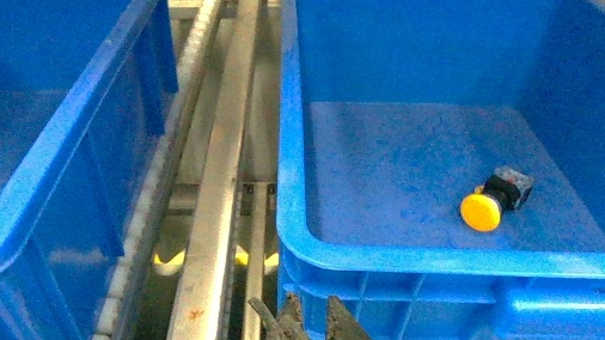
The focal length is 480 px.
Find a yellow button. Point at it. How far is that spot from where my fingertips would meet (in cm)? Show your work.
Where the fingertips would meet: at (312, 311), depth ≈ 10.0 cm
Yellow button: at (481, 210), depth ≈ 47.4 cm
Forward = object depth - fingertip depth = 47.4 - 10.0 = 37.4 cm
Right of the fingertips ≈ 19.8 cm
Down from the fingertips ≈ -1.7 cm
Straight-line distance = √(forward² + right² + down²) = √(37.4² + 19.8² + (-1.7)²) = 42.4 cm
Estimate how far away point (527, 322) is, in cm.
23.4
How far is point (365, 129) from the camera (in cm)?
62.2
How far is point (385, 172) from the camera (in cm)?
55.1
